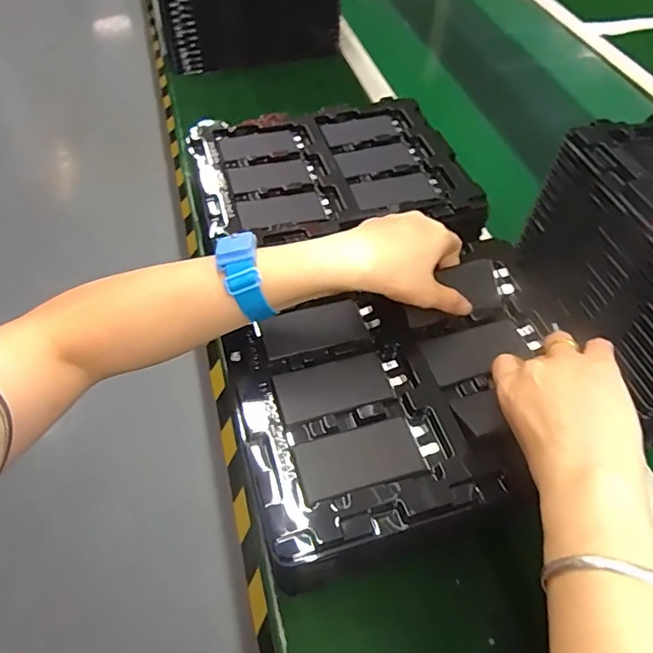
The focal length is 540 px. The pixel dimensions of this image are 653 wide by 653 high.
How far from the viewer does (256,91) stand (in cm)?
88.5

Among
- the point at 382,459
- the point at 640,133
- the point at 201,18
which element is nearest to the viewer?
the point at 382,459

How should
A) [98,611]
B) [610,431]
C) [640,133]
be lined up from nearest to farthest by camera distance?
1. [610,431]
2. [640,133]
3. [98,611]

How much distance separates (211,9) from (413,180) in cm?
49.1

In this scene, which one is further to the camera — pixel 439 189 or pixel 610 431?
pixel 439 189

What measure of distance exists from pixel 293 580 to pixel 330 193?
0.36 meters

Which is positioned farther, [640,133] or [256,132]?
[256,132]

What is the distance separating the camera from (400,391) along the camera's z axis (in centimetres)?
40.6

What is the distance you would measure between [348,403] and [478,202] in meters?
0.27

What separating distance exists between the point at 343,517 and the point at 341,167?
1.242 ft

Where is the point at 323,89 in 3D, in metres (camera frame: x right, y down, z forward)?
(-0.005, -0.407, 0.919)

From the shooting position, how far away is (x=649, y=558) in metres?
0.22

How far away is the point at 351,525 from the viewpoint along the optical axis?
337 mm

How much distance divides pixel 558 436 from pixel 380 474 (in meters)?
0.12

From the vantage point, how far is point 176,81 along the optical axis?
86.0 centimetres

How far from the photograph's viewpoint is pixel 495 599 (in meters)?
0.40

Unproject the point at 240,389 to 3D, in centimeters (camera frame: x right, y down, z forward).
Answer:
(-6.5, 4.7, 40.4)

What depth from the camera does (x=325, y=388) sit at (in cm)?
40.3

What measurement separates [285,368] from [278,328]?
0.04m

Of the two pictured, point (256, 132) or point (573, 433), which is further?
point (256, 132)

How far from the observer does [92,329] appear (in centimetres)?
35.6

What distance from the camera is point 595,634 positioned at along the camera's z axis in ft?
0.68

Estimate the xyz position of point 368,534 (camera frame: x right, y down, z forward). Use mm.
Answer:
(27, 132, 339)
